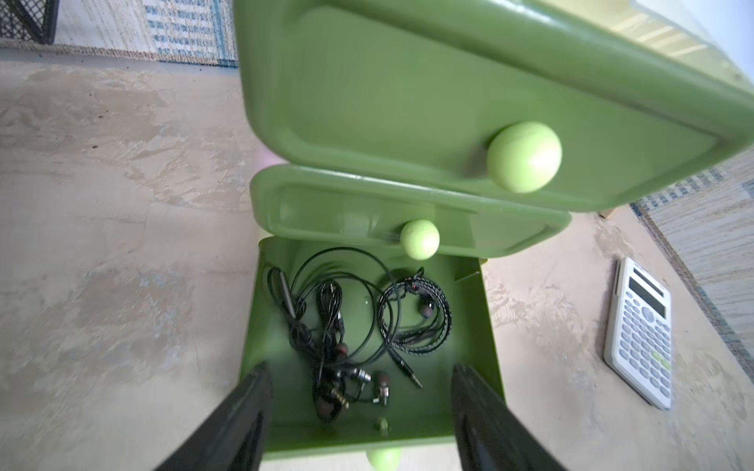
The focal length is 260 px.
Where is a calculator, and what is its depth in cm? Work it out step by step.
Location: (637, 342)
Edge pixels: (637, 392), (638, 265)
Apparent span = sqrt((638 - 637)^2 + (392 - 265)^2) = 127 px
True span: about 16.8 cm
Distance = focal length * true span / apparent span = 260 * 16.8 / 127 = 34.4 cm
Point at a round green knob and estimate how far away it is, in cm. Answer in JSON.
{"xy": [524, 152], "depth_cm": 8.8}
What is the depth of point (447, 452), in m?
0.220
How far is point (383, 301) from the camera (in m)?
0.242
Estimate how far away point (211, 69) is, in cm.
32.6
